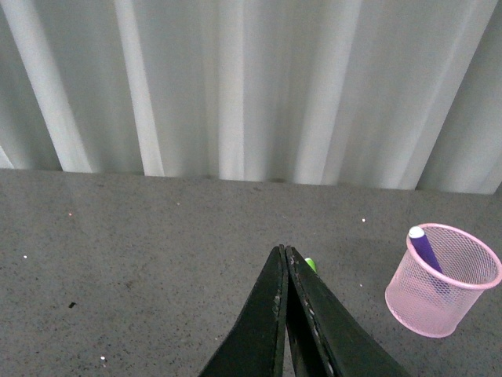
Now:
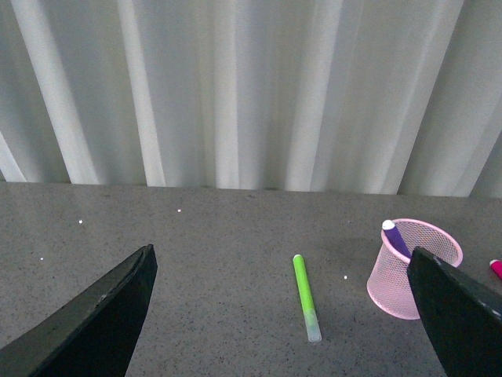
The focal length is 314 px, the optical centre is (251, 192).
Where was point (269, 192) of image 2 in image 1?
[276, 184]
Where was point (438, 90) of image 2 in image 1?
[470, 75]
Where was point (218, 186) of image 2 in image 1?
[221, 177]
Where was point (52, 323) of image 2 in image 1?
on the gripper
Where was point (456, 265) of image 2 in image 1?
[495, 284]
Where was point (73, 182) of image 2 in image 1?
[64, 170]
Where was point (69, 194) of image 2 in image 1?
[59, 183]
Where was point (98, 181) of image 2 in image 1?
[91, 169]
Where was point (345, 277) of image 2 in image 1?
[360, 285]
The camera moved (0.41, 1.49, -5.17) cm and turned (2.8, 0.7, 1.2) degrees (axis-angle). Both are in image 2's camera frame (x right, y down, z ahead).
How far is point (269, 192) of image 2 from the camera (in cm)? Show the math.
Match in image 1: (276, 184)
Lens distortion: small
With the camera's turn undone = (276, 184) rotated by (-2.8, -0.7, -1.2) degrees = (272, 199)
Disparity in y = 199 - 192 = 7 px, too small to triangulate
Estimated depth ≈ 65.2 cm
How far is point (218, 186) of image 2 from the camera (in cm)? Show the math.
Match in image 1: (221, 177)
Lens distortion: small
With the camera's turn undone = (221, 177) rotated by (-2.8, -0.7, -1.2) degrees = (217, 193)
Disparity in y = 193 - 186 = 7 px, too small to triangulate
Estimated depth ≈ 66.3 cm
